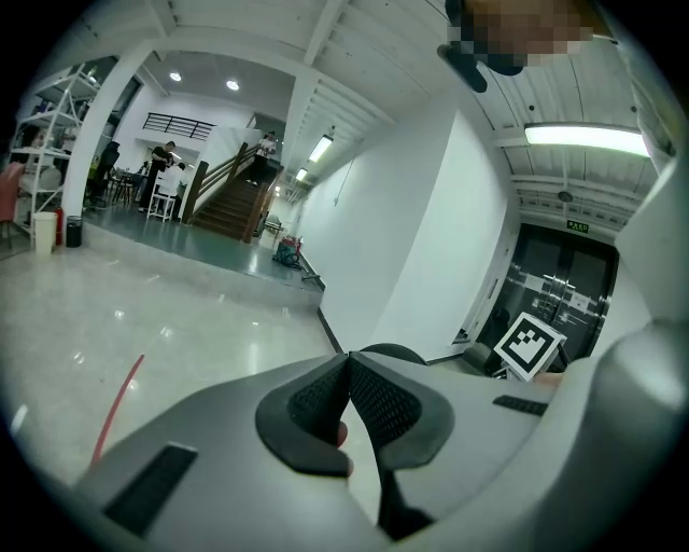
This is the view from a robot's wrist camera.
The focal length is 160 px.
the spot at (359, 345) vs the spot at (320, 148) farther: spot at (320, 148)
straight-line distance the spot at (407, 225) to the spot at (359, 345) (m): 0.97
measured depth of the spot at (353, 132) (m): 2.31
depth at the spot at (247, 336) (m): 1.15
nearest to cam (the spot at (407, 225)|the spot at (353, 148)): spot at (407, 225)
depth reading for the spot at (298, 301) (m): 1.91
